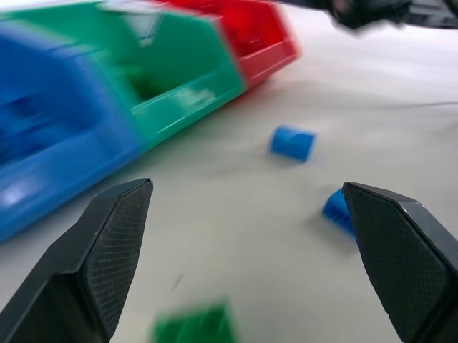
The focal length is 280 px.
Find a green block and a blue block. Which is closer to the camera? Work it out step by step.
Green block: pixel (209, 325), depth: about 10.5 cm
Blue block: pixel (293, 143), depth: about 21.7 cm
Compare the depths: 10.5 < 21.7
Closer: green block
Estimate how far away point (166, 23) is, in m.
0.27
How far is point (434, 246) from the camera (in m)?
0.06
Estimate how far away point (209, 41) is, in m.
0.25
